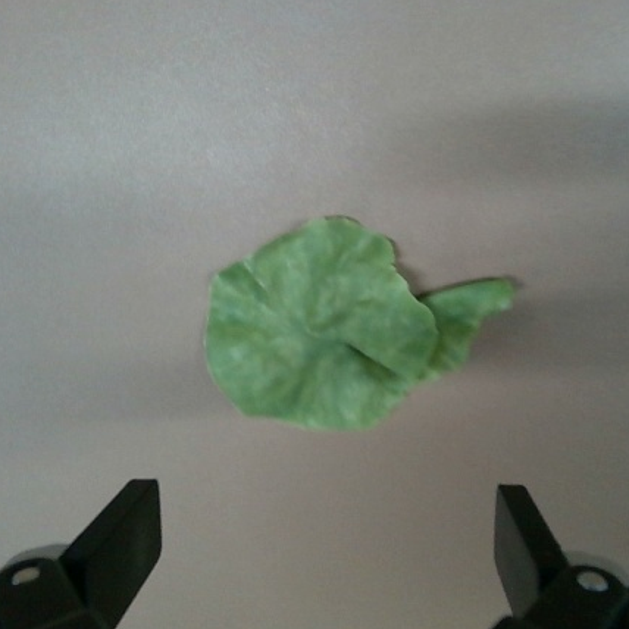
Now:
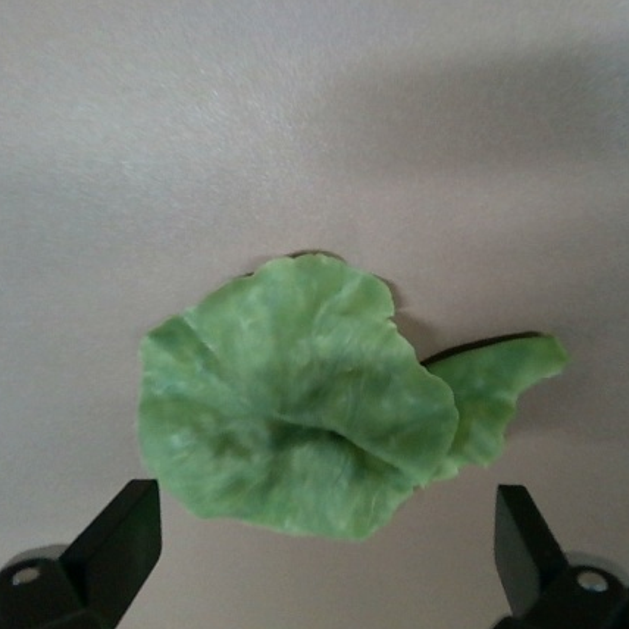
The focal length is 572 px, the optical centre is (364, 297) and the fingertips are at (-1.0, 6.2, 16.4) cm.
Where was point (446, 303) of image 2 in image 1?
[431, 256]
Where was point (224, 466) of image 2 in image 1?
[269, 369]
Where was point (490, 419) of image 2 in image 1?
[460, 336]
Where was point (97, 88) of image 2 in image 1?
[192, 99]
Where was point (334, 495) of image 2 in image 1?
[347, 396]
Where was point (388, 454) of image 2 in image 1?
[387, 362]
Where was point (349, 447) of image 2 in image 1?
[359, 357]
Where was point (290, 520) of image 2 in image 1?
[312, 419]
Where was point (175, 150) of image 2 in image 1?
[245, 143]
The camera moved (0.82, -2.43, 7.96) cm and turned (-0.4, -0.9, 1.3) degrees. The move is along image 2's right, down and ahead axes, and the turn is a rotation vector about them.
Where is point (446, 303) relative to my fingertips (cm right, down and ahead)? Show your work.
In image 1: (431, 256)
Lens distortion: small
With the camera's turn undone = (431, 256) rotated by (0.4, 0.9, -1.3) degrees = (439, 250)
Shift in y = 250 − 303 = -53 px
Pixels from centre = 250 − 297 = -47 px
Depth = (focal length × move down − pixels from centre × move ahead) ÷ shift = (572 × (-2.43) − (-47) × 7.96) ÷ (-53) = (-1389.96 − (-374.12)) ÷ (-53) = -1015.84 ÷ (-53) = 19.2 cm
Right of the camera = (x − centre x) × depth ÷ focal length = (446 − 364) × 19.2 ÷ 572 = 2.8 cm
Down from the camera = (y − centre y) × depth ÷ focal length = (303 − 297) × 19.2 ÷ 572 = 0.2 cm
From the fingertips = (right, down, depth) − fingertips = (2.8, 0.2, 19.2) − (-1.0, 6.2, 16.4) = (3.8, -6.0, 2.8) cm
Between the fingers? no
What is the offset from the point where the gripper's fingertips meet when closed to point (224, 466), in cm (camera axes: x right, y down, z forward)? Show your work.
In image 1: (269, 369)
Lens distortion: small
With the camera's turn undone = (269, 369) rotated by (0.4, 0.9, -1.3) degrees = (280, 367)
Shift in y = 367 − 466 = -99 px
Pixels from centre = 367 − 297 = 70 px
Depth = (focal length × move down − pixels from centre × move ahead) ÷ shift = (572 × (-2.43) − 70 × 7.96) ÷ (-99) = (-1389.96 − 557.2) ÷ (-99) = -1947.16 ÷ (-99) = 19.7 cm
Right of the camera = (x − centre x) × depth ÷ focal length = (224 − 364) × 19.7 ÷ 572 = -4.8 cm
Down from the camera = (y − centre y) × depth ÷ focal length = (466 − 297) × 19.7 ÷ 572 = 5.8 cm
From the fingertips = (right, down, depth) − fingertips = (-4.8, 5.8, 19.7) − (-1.0, 6.2, 16.4) = (-3.8, -0.4, 3.3) cm
Between the fingers? no
